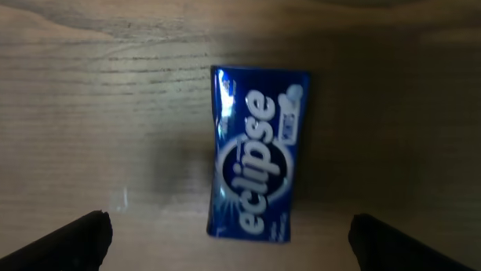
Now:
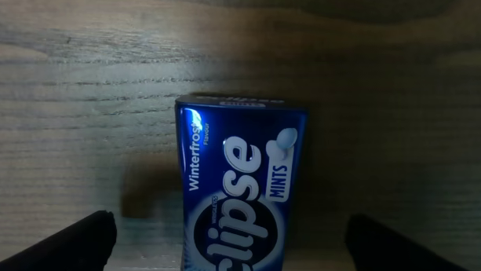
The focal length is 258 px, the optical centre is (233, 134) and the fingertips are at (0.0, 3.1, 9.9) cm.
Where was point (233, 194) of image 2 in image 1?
[253, 136]
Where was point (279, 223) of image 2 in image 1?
[289, 162]
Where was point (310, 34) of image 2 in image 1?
[314, 17]
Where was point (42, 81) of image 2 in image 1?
[108, 56]
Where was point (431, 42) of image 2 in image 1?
[415, 22]
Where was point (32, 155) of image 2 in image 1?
[97, 115]
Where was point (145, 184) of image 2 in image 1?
[183, 138]
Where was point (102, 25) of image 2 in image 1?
[155, 13]
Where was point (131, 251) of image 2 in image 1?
[168, 197]
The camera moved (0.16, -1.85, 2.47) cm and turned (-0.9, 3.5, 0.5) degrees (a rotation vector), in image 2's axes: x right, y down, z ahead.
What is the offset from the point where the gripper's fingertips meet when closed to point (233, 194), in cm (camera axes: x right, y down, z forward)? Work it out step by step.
Match in image 1: (253, 136)
Lens distortion: small
With the camera's turn undone = (253, 136) rotated by (0.9, -3.5, -0.5) degrees = (237, 132)
Disparity in y = 132 − 194 = -62 px
Pixels from centre = 132 − 134 = -2 px
Depth = (focal length × move down − pixels from centre × move ahead) ÷ disparity = (258 × (-1.85) − (-2) × 2.47) ÷ (-62) = (-477.3 − (-4.94)) ÷ (-62) = -472.36 ÷ (-62) = 7.6 cm
Right of the camera = (x − centre x) × depth ÷ focal length = (233 − 233) × 7.6 ÷ 258 = 0.0 cm
Down from the camera = (y − centre y) × depth ÷ focal length = (194 − 134) × 7.6 ÷ 258 = 1.8 cm
From the fingertips = (right, down, depth) − fingertips = (0.0, 1.8, 7.6) − (0.0, 3.1, 9.9) = (0.0, -1.3, -2.3) cm
Between the fingers? no
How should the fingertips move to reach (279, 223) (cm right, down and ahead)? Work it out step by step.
Match in image 1: (289, 162)
Lens distortion: small
With the camera's turn undone = (289, 162) rotated by (0.9, -3.5, -0.5) degrees = (273, 157)
Disparity in y = 157 − 223 = -66 px
Pixels from centre = 157 − 134 = 23 px
Depth = (focal length × move down − pixels from centre × move ahead) ÷ disparity = (258 × (-1.85) − 23 × 2.47) ÷ (-66) = (-477.3 − 56.81) ÷ (-66) = -534.11 ÷ (-66) = 8.1 cm
Right of the camera = (x − centre x) × depth ÷ focal length = (279 − 233) × 8.1 ÷ 258 = 1.4 cm
Down from the camera = (y − centre y) × depth ÷ focal length = (223 − 134) × 8.1 ÷ 258 = 2.8 cm
From the fingertips = (right, down, depth) − fingertips = (1.4, 2.8, 8.1) − (0.0, 3.1, 9.9) = (1.4, -0.3, -1.8) cm
Between the fingers? maybe
